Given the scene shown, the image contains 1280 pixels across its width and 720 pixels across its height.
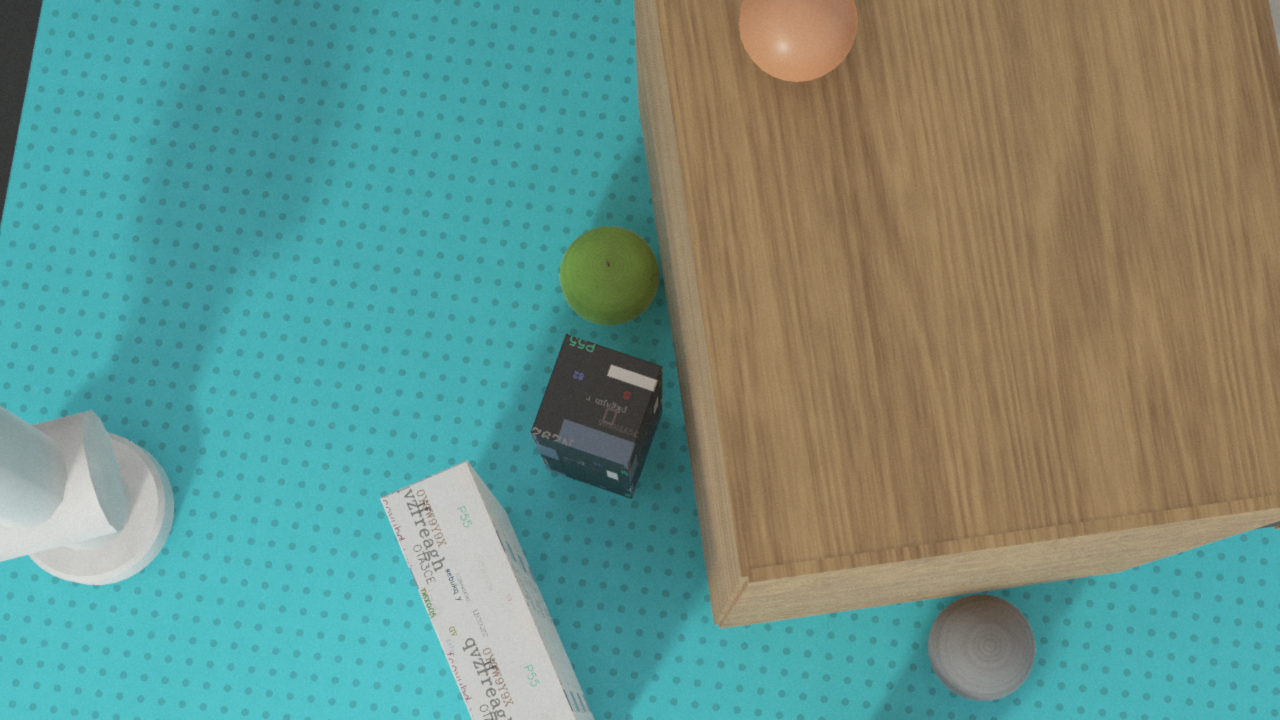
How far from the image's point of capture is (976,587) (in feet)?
4.408

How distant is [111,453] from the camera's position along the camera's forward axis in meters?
1.328

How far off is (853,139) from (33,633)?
769 millimetres

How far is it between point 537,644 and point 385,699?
1.045ft

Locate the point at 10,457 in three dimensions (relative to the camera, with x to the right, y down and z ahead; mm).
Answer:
(-367, 57, 1157)

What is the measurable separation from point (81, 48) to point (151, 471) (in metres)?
0.337

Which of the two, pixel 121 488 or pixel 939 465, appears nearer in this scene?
pixel 939 465

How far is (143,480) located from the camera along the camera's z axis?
4.631ft

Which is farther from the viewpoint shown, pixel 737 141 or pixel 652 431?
pixel 652 431

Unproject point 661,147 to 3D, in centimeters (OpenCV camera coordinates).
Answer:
(1.3, -12.5, 116.8)

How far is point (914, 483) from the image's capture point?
944 mm

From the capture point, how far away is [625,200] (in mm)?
1480

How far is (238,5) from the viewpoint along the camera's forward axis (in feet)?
4.956

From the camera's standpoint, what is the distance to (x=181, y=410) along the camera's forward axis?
145.6 centimetres

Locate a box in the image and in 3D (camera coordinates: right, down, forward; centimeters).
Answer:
(599, 416), at (-2.6, 3.6, 125.5)

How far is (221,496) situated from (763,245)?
62.2cm

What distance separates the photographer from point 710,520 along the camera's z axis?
1.216 metres

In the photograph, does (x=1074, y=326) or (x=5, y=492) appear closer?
(x=1074, y=326)
